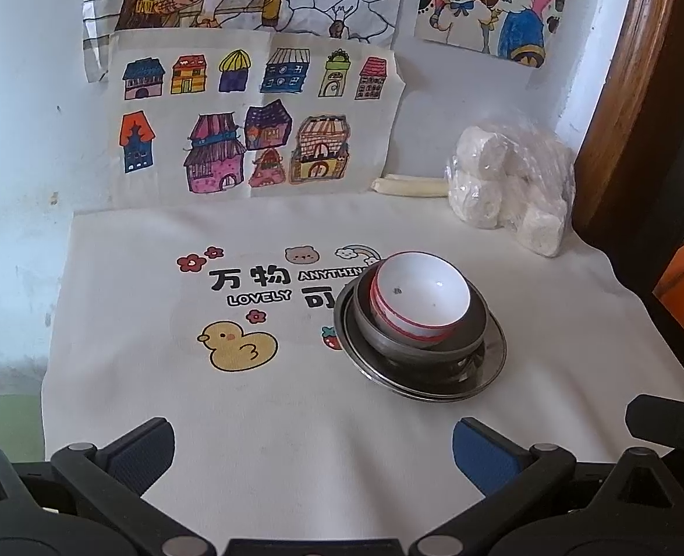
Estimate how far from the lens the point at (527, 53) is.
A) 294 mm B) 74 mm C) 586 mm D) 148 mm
C
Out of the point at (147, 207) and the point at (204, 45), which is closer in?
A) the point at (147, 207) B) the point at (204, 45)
B
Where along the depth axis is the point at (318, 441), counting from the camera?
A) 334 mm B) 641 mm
A
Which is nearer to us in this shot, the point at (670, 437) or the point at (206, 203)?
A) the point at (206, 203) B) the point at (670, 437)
B
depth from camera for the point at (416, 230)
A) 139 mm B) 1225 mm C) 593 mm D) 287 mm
C
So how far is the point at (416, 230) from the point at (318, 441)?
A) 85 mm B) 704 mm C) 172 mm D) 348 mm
D
